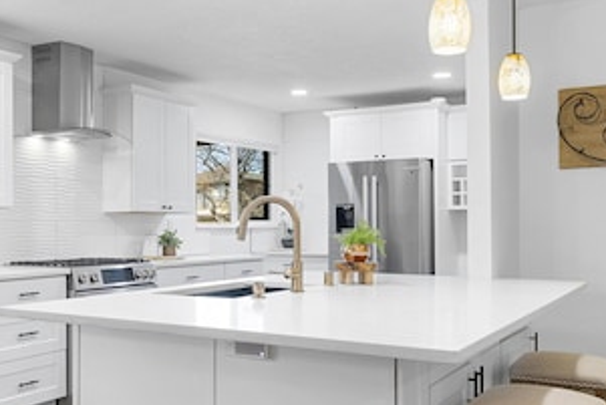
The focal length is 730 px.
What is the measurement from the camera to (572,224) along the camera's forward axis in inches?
163

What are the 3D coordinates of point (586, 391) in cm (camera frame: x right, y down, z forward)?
(103, 69, 270)

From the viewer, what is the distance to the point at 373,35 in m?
4.90

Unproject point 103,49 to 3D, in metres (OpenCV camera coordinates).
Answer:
(-1.42, -1.09, 5.16)

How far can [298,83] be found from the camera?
252 inches

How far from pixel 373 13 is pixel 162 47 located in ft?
5.17

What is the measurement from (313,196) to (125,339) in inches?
217

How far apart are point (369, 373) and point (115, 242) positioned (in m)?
4.13

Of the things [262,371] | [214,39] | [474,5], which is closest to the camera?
[262,371]

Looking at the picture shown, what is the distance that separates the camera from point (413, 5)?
13.9 feet

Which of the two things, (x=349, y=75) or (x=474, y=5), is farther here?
(x=349, y=75)

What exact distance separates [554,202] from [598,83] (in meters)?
0.69

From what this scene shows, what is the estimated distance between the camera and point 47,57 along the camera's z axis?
4907mm

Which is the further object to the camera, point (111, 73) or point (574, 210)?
point (111, 73)

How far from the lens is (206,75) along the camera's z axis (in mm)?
6057

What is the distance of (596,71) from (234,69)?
2800 mm

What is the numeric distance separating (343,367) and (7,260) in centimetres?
349

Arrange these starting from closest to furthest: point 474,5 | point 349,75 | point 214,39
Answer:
point 474,5
point 214,39
point 349,75

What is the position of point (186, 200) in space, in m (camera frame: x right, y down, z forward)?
(-0.98, -0.02, 6.08)

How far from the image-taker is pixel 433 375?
2144 millimetres

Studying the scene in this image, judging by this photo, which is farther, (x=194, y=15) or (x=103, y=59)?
(x=103, y=59)

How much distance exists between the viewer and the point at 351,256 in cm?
338

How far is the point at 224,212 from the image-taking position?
7321mm
